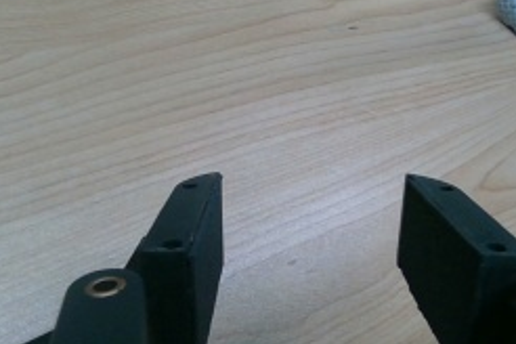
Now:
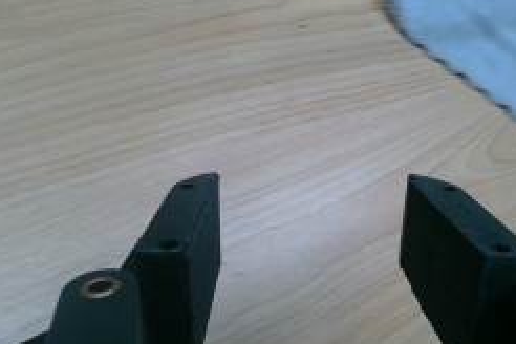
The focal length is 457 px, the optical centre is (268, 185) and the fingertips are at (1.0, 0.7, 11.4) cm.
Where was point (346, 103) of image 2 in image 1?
[402, 103]
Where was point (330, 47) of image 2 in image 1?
[382, 47]
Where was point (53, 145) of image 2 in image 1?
[125, 146]
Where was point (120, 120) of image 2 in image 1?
[186, 121]
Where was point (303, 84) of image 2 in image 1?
[358, 85]
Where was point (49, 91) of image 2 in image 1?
[116, 93]
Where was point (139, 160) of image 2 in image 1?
[207, 160]
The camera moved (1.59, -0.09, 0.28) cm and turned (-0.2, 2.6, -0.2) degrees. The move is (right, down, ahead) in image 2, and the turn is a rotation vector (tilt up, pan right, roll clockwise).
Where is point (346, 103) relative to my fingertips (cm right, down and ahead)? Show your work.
Match in image 1: (402, 103)
Lens distortion: small
With the camera's turn undone = (402, 103) rotated by (0.2, -2.6, 0.2) degrees = (380, 103)
Shift in x = 380 - 346 = 34 px
Pixels from centre = 380 - 268 = 112 px
Depth = (focal length * move right - pixels from centre * move ahead) / shift = (457 * 1.59 - 112 * 0.28) / 34 = (726.63 - 31.36) / 34 = 695.27 / 34 = 20.4 cm
Right of the camera = (x - centre x) * depth / focal length = (346 - 268) * 20.4 / 457 = 3.5 cm
Down from the camera = (y - centre y) * depth / focal length = (103 - 185) * 20.4 / 457 = -3.7 cm
From the fingertips = (right, down, depth) - fingertips = (3.5, -3.7, 20.4) - (1.0, 0.7, 11.4) = (2.5, -4.4, 9.0) cm
Between the fingers? no
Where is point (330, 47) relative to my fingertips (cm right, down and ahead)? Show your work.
Match in image 1: (382, 47)
Lens distortion: small
With the camera's turn undone = (382, 47) rotated by (0.2, -2.6, 0.2) degrees = (361, 47)
Shift in x = 361 - 330 = 31 px
Pixels from centre = 361 - 268 = 93 px
Depth = (focal length * move right - pixels from centre * move ahead) / shift = (457 * 1.59 - 93 * 0.28) / 31 = (726.63 - 26.04) / 31 = 700.59 / 31 = 22.6 cm
Right of the camera = (x - centre x) * depth / focal length = (330 - 268) * 22.6 / 457 = 3.1 cm
Down from the camera = (y - centre y) * depth / focal length = (47 - 185) * 22.6 / 457 = -6.8 cm
From the fingertips = (right, down, depth) - fingertips = (3.1, -6.8, 22.6) - (1.0, 0.7, 11.4) = (2.1, -7.5, 11.2) cm
Between the fingers? no
